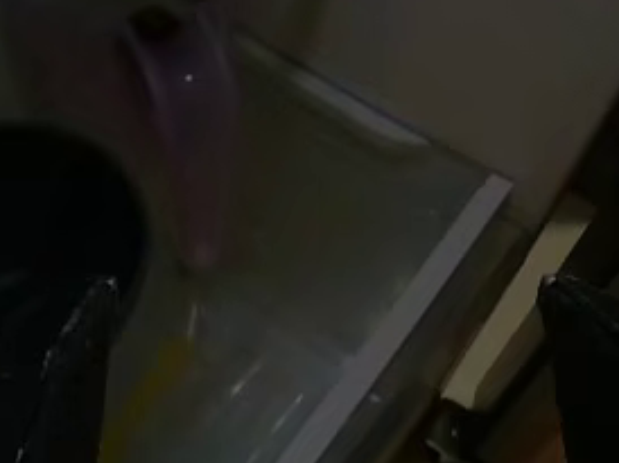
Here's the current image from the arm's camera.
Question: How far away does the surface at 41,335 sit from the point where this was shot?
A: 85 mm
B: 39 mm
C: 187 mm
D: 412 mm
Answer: A

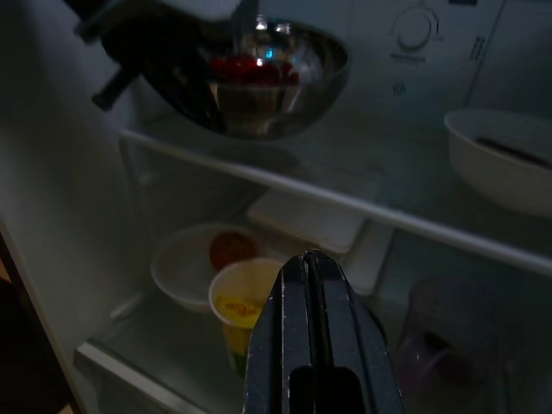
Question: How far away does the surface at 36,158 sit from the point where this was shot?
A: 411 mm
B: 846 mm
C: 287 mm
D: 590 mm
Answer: C

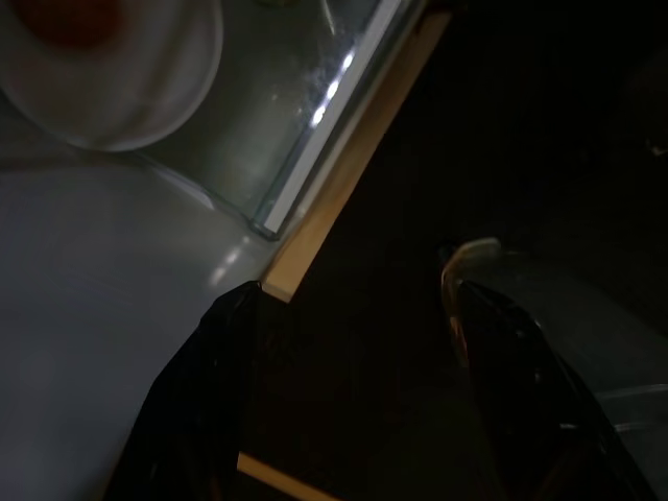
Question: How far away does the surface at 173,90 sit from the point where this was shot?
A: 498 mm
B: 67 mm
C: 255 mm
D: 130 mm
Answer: C

